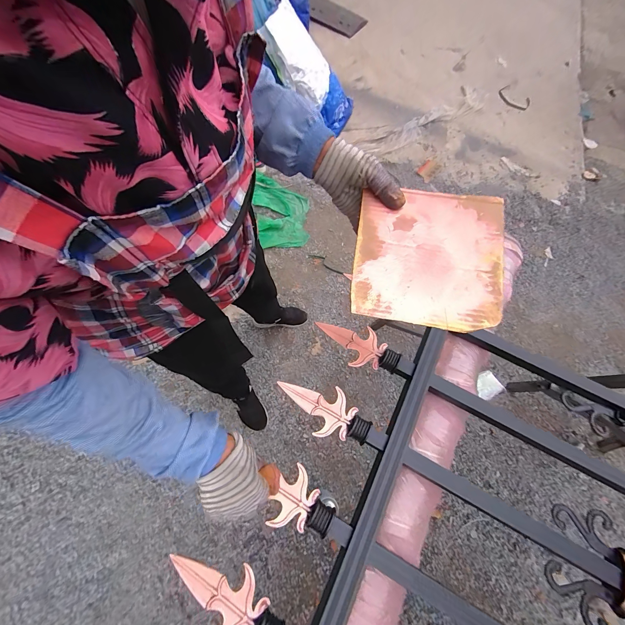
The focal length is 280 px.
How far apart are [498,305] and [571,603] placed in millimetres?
1115

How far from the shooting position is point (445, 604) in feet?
2.68

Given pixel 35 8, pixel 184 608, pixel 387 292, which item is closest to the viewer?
pixel 35 8

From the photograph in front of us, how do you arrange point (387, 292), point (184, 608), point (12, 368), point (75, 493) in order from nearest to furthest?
point (12, 368), point (387, 292), point (184, 608), point (75, 493)

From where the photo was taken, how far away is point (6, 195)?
0.449 ft

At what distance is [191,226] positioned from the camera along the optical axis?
24.6 cm

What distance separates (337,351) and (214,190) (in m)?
1.00

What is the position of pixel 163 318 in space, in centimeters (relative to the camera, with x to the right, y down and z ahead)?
(-20.9, 0.8, 39.8)

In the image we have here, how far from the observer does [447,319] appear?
13.04 inches

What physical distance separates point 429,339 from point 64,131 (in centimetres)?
52.1

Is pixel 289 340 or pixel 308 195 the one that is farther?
pixel 308 195

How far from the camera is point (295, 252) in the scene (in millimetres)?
1375

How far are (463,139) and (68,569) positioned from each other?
109.99 inches

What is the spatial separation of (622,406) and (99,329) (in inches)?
33.54

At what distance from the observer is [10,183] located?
0.14m

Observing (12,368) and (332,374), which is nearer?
(12,368)

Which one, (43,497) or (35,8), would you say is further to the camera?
(43,497)

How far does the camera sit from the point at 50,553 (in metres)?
0.83

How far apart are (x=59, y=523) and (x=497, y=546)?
4.448 ft

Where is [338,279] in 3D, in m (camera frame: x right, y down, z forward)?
(0.120, -0.154, 1.329)

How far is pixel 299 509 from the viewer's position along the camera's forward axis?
40.7cm

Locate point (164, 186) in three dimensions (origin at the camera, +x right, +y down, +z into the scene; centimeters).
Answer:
(-9.3, -7.9, 17.7)

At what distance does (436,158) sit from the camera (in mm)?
1824
